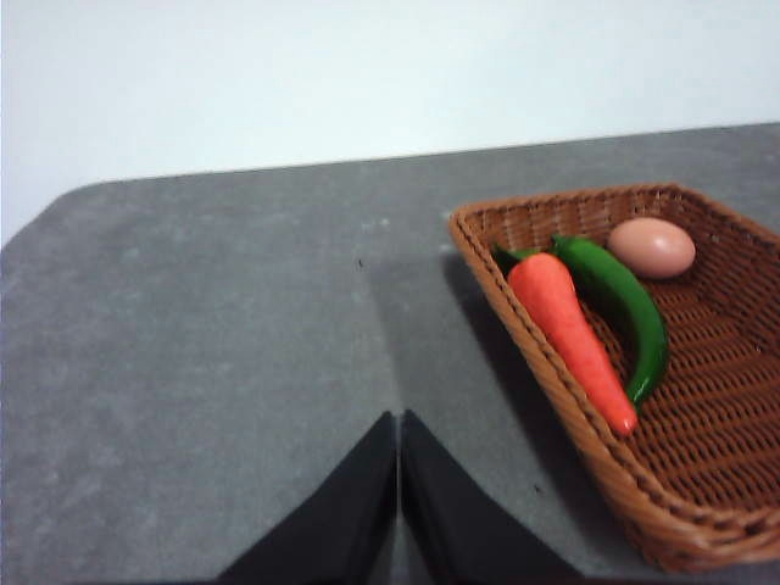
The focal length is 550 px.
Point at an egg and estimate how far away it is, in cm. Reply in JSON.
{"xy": [651, 246], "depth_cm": 39.3}
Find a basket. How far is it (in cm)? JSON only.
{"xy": [536, 366], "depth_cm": 26.1}
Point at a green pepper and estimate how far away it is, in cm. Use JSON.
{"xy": [624, 307], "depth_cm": 34.5}
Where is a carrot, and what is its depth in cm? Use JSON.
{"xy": [567, 332], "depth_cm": 31.6}
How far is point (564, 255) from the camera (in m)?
0.402
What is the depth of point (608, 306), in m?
0.365
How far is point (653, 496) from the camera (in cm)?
19.5
